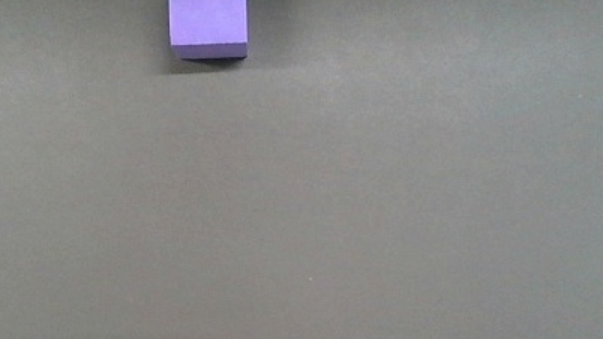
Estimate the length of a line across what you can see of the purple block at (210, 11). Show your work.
Physical size ≈ 6.1 cm
Edges: (170, 13), (247, 10)
Size in the image = √((247 − 170)² + (13 − 10)²) = 77 px
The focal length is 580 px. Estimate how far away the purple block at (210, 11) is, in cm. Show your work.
Depth = focal length × physical size / size in the image = 580 × 6.1 / 77 = 45.9 cm
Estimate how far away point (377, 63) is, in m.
0.517
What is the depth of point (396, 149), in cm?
52.7
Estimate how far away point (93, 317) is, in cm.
55.5
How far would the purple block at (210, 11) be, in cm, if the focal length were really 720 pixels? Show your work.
Depth = focal length × physical size / size in the image = 720 × 6.1 / 77 = 57.0 cm
